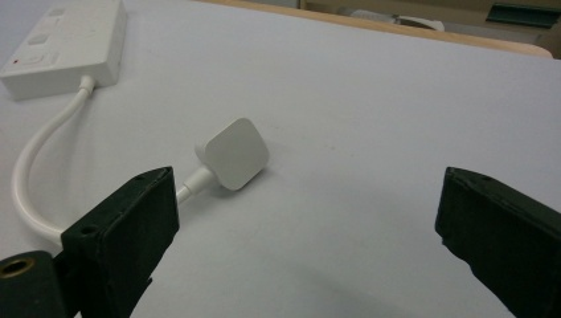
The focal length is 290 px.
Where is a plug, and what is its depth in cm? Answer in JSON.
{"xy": [232, 155], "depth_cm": 16.8}
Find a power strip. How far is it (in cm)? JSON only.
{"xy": [70, 49], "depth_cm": 27.8}
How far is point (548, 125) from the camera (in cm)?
22.1
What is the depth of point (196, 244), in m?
0.15
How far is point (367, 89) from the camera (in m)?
0.26
